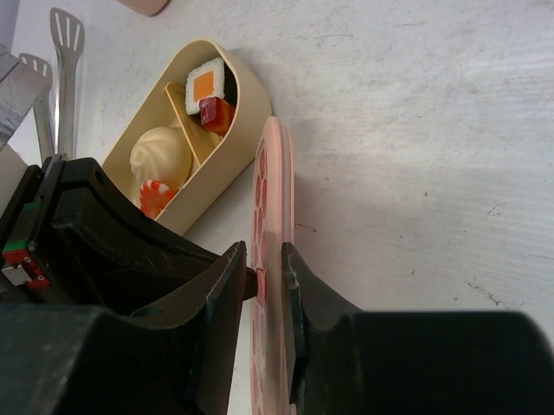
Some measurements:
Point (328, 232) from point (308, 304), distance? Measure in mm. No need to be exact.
Approx. 139 mm
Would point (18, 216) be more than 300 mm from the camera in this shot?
No
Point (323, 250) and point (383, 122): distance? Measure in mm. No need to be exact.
Approx. 88 mm
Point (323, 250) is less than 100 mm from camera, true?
No
